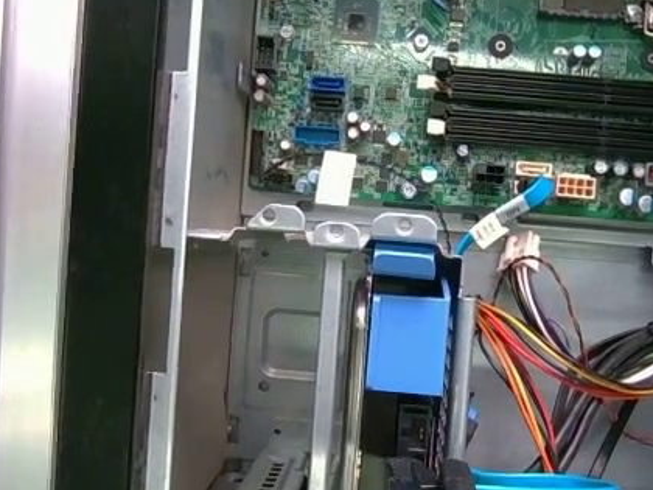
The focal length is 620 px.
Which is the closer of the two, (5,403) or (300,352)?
(300,352)

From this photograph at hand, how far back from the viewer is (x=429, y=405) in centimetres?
16.8

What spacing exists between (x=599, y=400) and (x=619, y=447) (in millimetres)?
73

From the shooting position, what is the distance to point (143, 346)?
6.20 inches

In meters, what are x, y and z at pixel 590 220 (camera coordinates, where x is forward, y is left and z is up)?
(0.300, -0.133, 0.013)

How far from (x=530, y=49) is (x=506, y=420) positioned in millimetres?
189

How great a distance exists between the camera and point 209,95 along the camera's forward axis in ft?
0.837

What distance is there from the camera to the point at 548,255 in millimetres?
304

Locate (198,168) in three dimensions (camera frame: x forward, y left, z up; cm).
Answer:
(24.4, 4.9, 2.9)

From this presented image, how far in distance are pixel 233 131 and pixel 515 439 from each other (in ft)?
0.689

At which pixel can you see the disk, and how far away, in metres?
(406, 346), 0.163 metres

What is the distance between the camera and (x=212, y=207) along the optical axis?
263 mm

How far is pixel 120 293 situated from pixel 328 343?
55mm

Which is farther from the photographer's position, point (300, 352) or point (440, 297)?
point (300, 352)

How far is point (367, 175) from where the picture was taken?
304mm

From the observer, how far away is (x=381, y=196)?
0.304 m

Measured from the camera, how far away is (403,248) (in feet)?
0.532
